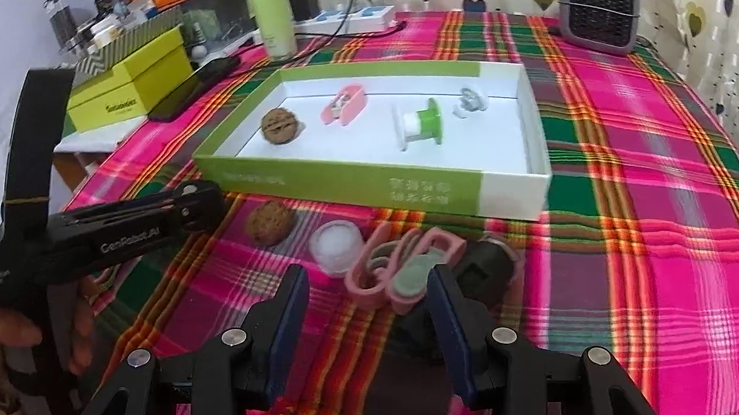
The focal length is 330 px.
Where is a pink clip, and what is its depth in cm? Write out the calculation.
Position in the image: (351, 100)
Opposite edges: (331, 123), (363, 86)
Span in pixels = √((363 - 331)² + (123 - 86)²) = 49 px
Real span ≈ 4.3 cm
Distance = focal length · real span / span in pixels = 330 · 4.3 / 49 = 29.0 cm
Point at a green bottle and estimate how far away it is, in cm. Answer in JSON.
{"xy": [270, 2], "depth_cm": 39.0}
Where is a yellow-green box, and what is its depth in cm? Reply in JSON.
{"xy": [124, 92], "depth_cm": 40.3}
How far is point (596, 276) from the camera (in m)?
0.140
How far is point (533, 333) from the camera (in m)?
0.130
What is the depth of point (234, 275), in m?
0.186
